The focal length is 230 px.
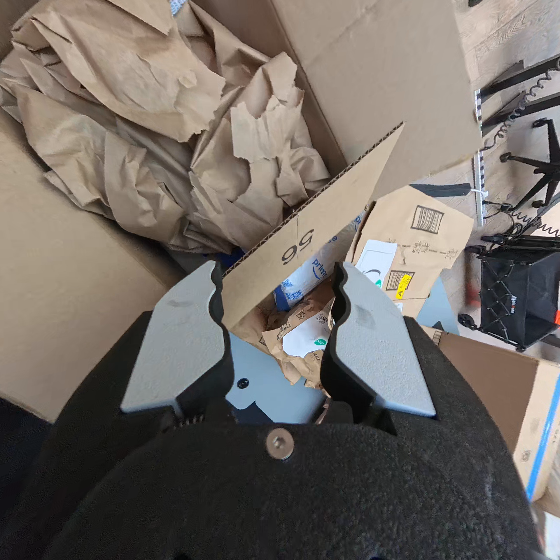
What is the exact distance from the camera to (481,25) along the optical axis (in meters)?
1.409

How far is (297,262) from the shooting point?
199 millimetres

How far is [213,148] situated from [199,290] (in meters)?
0.151

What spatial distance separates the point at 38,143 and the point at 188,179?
0.092 metres

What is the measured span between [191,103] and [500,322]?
7.705 feet

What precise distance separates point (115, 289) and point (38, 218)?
0.197 ft

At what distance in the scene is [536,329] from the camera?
5.684ft

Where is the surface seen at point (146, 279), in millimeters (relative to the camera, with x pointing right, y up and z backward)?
(-107, 0, -188)

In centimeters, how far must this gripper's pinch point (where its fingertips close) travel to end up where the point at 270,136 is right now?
12.8

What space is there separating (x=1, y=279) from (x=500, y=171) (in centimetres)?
255.8

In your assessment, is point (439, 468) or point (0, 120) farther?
point (0, 120)

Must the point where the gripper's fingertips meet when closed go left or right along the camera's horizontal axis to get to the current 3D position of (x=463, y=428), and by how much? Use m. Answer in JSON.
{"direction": "right", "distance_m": 0.045}

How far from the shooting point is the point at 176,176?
196mm

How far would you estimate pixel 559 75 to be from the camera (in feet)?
5.529

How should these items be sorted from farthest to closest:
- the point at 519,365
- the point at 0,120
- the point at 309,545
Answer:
1. the point at 519,365
2. the point at 0,120
3. the point at 309,545

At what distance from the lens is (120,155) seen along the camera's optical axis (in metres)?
0.171

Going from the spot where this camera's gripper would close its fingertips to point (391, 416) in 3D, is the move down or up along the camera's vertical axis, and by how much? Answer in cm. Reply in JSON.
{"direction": "down", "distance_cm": 4.4}

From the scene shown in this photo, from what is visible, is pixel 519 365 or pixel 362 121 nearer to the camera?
pixel 362 121

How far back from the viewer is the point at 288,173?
213 mm

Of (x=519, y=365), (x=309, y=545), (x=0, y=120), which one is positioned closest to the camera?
(x=309, y=545)

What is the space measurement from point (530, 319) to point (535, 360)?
168.2 centimetres

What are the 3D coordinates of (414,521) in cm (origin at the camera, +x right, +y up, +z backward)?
(2.3, -4.1, -4.0)

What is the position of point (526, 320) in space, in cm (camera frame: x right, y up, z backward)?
(190.3, -31.7, -181.7)

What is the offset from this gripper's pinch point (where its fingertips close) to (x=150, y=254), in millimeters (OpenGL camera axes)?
(-125, 16, -82)

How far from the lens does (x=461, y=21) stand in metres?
1.363

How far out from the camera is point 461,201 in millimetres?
1731

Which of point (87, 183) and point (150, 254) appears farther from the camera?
point (150, 254)
